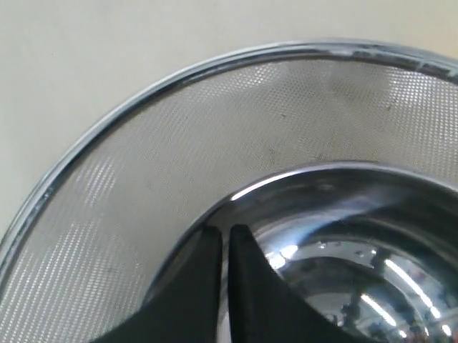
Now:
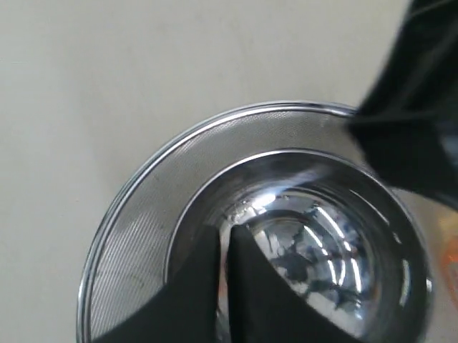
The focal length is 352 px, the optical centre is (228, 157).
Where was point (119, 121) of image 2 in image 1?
[54, 128]
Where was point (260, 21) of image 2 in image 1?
out of view
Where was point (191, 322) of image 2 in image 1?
on the gripper
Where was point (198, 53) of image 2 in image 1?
[151, 25]
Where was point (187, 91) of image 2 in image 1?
[140, 77]
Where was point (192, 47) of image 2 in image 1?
[143, 19]
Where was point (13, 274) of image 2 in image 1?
out of view
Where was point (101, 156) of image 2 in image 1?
[32, 177]
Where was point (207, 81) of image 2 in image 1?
[165, 59]
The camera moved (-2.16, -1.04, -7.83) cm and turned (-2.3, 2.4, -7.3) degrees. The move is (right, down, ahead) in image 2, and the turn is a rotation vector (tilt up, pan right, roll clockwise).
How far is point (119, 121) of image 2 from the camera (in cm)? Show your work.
In image 1: (54, 128)
Lens distortion: small
Corrected for the turn = (54, 128) rotated by (2.3, -2.4, 7.3) degrees = (40, 89)
Disparity in x = 40 - 119 = -79 px
Pixels from centre = 40 - 228 = -188 px
Depth = (focal length * move right - pixels from centre * move ahead) / disparity = (352 * (-2.16) - (-188) * (-7.83)) / (-79) = (-760.32 - 1472.04) / (-79) = -2232.36 / (-79) = 28.3 cm
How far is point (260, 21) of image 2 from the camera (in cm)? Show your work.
In image 1: out of view, so can't triangulate
Estimated depth ≈ 30.2 cm
